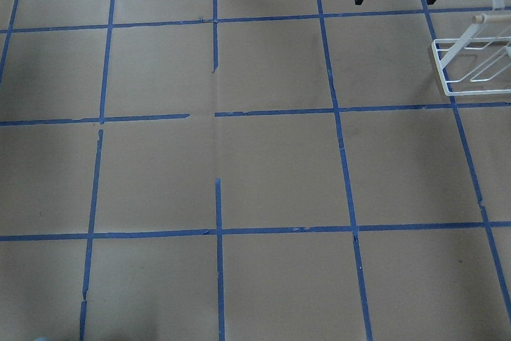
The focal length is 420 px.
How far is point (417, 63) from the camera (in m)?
0.906
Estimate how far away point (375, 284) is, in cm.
73.3
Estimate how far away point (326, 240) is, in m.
0.769
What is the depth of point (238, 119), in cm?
87.4
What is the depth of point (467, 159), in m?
0.820
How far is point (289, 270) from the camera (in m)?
0.750
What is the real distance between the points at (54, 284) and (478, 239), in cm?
76.3
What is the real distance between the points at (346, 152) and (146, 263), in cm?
43.4
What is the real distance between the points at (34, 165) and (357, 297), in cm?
65.6
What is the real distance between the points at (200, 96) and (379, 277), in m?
0.482
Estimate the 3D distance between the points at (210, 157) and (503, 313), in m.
0.564
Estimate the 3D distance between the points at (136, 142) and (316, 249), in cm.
40.3
